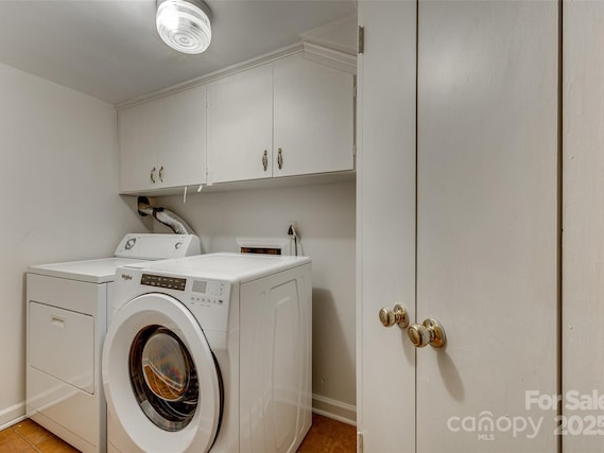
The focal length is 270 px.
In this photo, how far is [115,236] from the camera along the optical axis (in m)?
2.14

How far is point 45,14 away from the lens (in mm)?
1200

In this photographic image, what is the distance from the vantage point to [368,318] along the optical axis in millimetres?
803

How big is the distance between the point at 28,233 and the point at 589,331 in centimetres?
250

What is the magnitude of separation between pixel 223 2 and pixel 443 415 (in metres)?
1.66

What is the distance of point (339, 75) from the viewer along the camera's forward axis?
1343mm

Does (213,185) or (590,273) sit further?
(213,185)

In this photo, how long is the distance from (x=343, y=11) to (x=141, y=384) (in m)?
2.00

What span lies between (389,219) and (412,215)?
2.8 inches

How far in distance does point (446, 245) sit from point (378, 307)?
0.88 feet

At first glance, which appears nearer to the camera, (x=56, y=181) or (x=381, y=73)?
(x=381, y=73)

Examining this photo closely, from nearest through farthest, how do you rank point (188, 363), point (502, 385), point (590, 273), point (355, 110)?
1. point (590, 273)
2. point (502, 385)
3. point (188, 363)
4. point (355, 110)

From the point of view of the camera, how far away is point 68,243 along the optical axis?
1.84 meters

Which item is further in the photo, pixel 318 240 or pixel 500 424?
pixel 318 240

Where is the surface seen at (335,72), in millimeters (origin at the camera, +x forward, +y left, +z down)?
(1350, -169, -778)

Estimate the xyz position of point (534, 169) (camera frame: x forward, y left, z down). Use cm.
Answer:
(46, -40, -10)

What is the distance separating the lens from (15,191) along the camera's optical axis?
1596mm

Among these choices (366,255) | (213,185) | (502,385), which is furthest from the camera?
(213,185)

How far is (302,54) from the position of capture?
4.72 feet

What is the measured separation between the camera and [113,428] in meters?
1.19

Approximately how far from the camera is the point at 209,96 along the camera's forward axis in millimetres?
1720

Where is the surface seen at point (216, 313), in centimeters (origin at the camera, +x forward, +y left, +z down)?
(96, 31, 32)

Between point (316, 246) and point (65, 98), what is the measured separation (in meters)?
2.05
